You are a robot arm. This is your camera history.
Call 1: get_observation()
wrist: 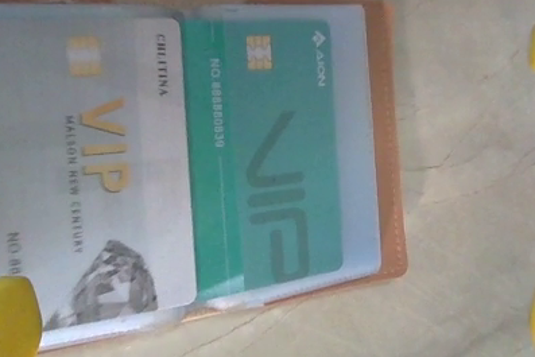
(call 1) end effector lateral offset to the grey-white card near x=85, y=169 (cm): 5.5 left
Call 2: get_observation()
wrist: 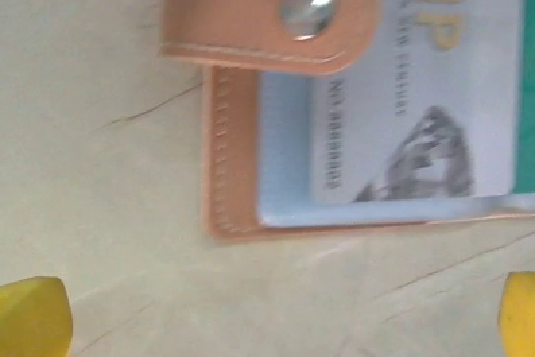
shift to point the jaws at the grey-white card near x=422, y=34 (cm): 3.3 right, then 3.2 up
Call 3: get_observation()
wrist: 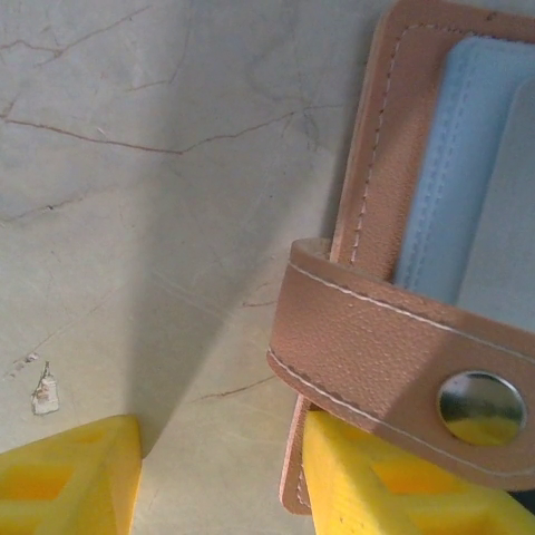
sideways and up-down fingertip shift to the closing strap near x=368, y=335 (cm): 2.0 right, then 3.7 up
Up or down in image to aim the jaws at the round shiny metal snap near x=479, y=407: up
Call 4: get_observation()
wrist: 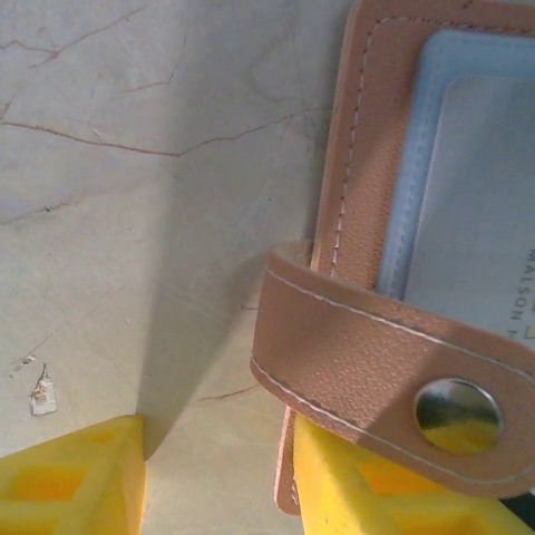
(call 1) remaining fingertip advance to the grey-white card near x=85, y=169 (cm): 5.7
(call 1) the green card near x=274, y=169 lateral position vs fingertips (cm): 0.2 left
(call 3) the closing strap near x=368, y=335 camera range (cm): 6.1
